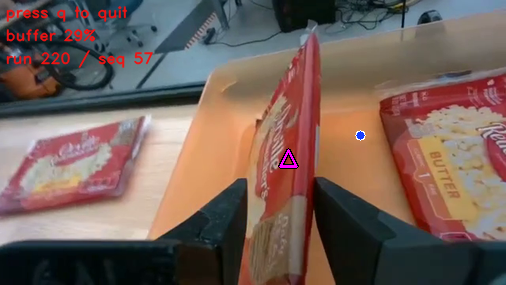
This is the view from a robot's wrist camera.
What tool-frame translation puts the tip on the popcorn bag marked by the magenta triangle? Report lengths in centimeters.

Right: 0.5 cm / up: 1.1 cm / forward: 0.6 cm.

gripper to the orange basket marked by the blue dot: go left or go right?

Right.

